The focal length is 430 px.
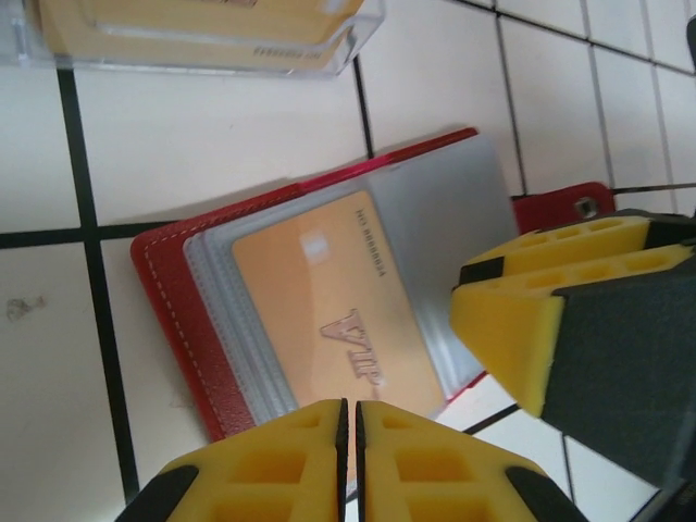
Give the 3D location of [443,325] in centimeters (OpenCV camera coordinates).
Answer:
(3.8, 2.4, 16.7)

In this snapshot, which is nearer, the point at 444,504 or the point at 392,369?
the point at 444,504

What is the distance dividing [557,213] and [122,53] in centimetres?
18.3

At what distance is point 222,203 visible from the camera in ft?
0.441

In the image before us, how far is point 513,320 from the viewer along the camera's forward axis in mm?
115

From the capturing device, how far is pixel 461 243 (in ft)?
0.585

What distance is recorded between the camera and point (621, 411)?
0.344ft

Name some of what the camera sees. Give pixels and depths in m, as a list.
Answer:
- small red fold-over card holder [445,228]: 0.174 m

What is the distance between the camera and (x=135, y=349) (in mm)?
117

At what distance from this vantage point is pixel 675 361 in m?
0.097

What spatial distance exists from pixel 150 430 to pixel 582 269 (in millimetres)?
126

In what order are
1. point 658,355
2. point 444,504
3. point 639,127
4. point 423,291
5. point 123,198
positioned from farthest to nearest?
point 639,127 > point 423,291 > point 123,198 > point 658,355 > point 444,504

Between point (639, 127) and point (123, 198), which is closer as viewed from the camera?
point (123, 198)

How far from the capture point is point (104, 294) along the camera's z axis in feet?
0.375

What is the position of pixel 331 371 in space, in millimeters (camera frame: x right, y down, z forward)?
(-5, 35, 138)

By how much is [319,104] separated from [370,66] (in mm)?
33

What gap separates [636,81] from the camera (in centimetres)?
31.8

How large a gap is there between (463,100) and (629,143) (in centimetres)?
17.4
